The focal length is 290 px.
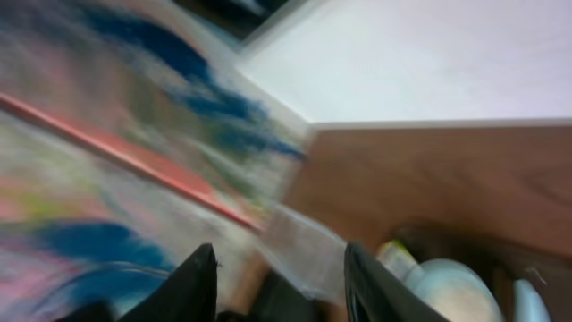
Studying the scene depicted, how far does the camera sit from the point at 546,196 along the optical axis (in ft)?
1.306

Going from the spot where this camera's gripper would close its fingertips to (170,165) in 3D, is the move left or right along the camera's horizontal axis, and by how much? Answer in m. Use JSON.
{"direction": "left", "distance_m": 0.352}

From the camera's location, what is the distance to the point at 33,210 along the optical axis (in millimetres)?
761

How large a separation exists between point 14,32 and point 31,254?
568mm

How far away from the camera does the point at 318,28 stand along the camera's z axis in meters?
0.542

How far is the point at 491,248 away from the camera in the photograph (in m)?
0.417

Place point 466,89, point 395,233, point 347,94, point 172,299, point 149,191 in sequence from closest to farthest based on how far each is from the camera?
point 172,299 → point 466,89 → point 395,233 → point 347,94 → point 149,191

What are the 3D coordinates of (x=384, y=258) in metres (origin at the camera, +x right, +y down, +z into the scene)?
(0.176, 0.173, 0.502)

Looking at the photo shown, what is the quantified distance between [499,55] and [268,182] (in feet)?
2.551

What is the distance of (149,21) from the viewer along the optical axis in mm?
831

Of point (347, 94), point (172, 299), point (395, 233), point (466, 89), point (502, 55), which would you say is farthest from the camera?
point (347, 94)

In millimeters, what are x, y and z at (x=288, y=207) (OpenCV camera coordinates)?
(16, 154, 941)

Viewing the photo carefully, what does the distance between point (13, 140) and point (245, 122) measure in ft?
2.033

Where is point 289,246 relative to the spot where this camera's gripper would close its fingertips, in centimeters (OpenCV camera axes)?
(1.7, 21.2, 72.7)

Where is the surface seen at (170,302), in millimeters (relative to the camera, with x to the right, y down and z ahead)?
(-28, 36, 72)

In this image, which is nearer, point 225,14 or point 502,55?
point 502,55

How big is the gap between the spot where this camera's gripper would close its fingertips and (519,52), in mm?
445

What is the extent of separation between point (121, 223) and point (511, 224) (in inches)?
36.63

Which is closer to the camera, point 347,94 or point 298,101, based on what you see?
point 347,94

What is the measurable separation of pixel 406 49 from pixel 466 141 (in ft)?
0.707

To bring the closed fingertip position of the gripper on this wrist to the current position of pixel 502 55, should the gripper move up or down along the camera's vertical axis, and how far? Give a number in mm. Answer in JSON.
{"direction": "up", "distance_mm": 175}

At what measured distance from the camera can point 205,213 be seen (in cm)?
96.6

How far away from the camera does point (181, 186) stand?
3.036ft

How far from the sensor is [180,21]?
867mm

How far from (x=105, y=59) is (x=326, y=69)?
0.609 m

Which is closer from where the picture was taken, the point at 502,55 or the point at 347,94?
the point at 502,55

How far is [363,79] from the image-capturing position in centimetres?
62.3
